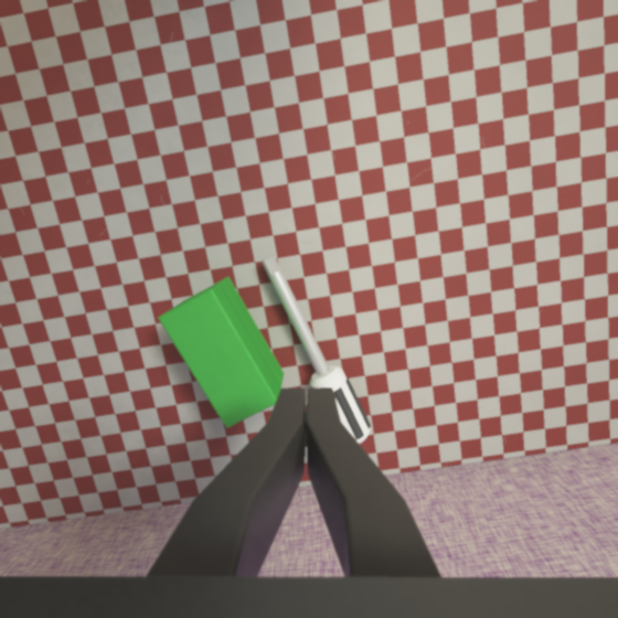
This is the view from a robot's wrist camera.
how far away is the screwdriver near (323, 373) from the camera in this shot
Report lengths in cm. 27.3
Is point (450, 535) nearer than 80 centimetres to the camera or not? Yes
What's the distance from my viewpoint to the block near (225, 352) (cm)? 23.8
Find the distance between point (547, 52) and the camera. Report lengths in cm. 24.4
